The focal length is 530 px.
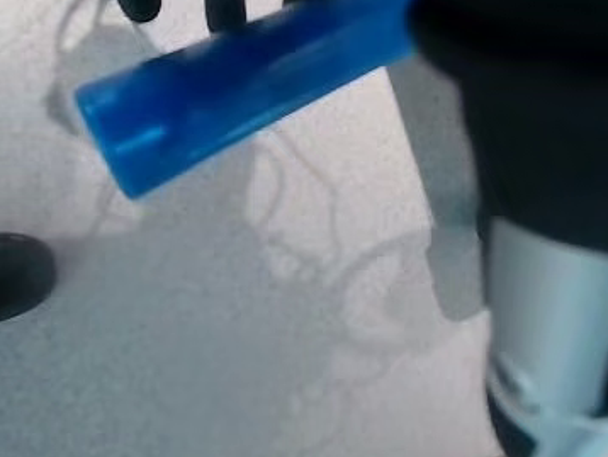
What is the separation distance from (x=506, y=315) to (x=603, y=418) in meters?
0.026

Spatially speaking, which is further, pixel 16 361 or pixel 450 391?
pixel 450 391

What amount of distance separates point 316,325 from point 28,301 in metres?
0.281

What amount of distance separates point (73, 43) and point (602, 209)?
17.30 inches

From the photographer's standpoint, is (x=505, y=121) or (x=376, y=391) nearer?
(x=505, y=121)

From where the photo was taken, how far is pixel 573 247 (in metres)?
0.073

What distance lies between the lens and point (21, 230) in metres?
0.428

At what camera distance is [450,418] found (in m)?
0.681

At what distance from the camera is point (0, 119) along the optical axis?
406 millimetres

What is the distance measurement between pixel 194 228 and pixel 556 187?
43.9 cm

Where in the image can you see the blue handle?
(235, 85)

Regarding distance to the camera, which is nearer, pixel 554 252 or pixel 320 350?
pixel 554 252

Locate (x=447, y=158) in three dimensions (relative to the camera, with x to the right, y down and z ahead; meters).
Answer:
(0.159, -0.078, 0.592)

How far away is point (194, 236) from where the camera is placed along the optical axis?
19.24 inches

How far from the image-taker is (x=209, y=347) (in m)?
0.517

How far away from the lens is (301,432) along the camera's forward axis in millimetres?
584

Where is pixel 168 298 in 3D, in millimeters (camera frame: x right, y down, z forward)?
(-128, 66, 491)

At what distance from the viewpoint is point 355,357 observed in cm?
59.5
